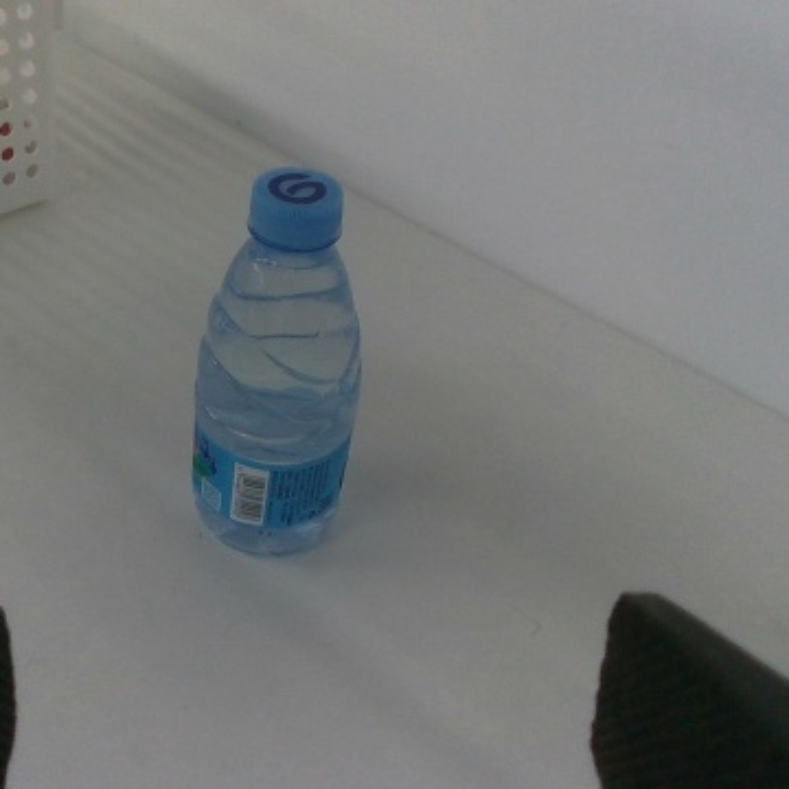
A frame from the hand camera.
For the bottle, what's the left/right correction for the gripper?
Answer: left by 0.1 centimetres
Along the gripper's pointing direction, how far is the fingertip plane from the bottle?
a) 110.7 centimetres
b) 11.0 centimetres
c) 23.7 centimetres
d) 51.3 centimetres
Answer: c
